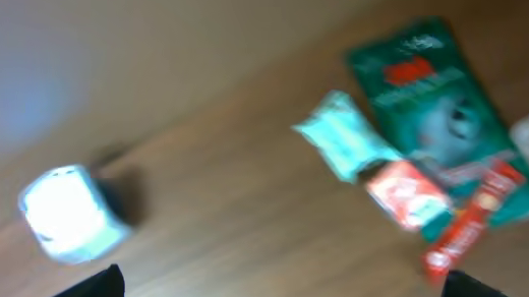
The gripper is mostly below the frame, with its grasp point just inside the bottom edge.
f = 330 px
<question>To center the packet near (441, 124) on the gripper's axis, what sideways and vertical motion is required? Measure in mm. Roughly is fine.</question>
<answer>Aligning the claw with the packet near (441, 124) in the tool frame takes 197 millimetres right and 54 millimetres down.</answer>
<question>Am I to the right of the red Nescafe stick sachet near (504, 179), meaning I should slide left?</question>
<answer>no</answer>
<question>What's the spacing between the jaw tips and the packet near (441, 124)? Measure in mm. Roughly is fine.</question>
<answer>Distance from the claw tips to the packet near (441, 124) is estimated at 385 millimetres.</answer>
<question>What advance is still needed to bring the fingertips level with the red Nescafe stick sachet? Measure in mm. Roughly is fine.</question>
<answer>The forward offset of the red Nescafe stick sachet from the gripper's fingertips along the gripper's axis is 261 millimetres.</answer>
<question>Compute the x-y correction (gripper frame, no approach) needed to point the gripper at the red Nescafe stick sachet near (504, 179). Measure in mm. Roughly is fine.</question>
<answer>To line the gripper up with the red Nescafe stick sachet near (504, 179) in its own frame, it should move 249 millimetres right and 98 millimetres down.</answer>
